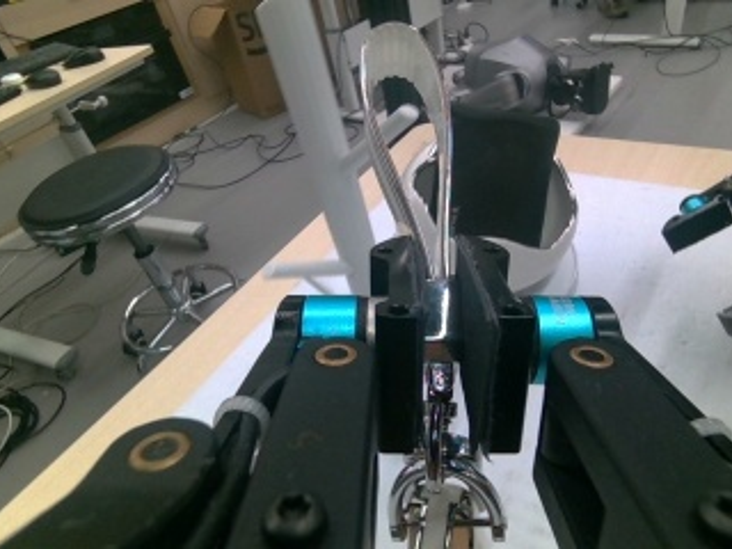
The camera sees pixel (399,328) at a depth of 3.1 inches.
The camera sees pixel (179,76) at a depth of 99.3 inches.
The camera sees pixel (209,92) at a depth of 102.4 inches.
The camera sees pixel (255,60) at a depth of 93.2 inches.
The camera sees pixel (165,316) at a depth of 55.1 inches.
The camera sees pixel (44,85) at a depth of 50.0 inches.
